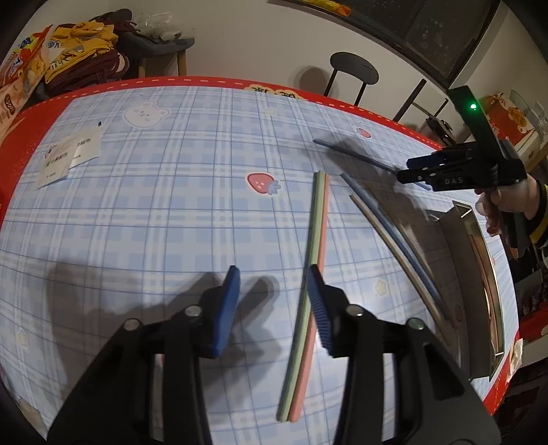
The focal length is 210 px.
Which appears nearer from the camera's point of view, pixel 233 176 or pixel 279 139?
pixel 233 176

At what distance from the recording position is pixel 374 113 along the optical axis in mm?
379

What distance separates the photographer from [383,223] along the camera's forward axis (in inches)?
8.24

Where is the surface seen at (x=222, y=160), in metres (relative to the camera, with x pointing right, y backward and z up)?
(-0.049, -0.191, 0.057)

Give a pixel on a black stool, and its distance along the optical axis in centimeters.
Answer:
(355, 68), 73.3 centimeters

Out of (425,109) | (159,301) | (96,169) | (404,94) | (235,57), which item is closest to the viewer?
(159,301)

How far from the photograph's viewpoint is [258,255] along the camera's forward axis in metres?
0.155

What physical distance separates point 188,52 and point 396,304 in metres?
1.124

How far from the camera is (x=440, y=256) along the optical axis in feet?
0.719

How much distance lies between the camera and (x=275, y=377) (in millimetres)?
113

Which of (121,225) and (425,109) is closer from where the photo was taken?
(121,225)

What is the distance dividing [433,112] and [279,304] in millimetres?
1821

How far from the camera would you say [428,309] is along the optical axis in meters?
0.172

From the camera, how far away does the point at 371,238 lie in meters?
0.196

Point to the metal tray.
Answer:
(459, 219)

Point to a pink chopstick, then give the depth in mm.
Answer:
[323,239], 178 mm

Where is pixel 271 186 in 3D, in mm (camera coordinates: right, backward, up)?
(-2, -192, 31)

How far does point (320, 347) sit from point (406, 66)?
146.1cm

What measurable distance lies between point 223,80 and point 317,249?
294 millimetres

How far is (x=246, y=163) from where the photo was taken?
197 millimetres
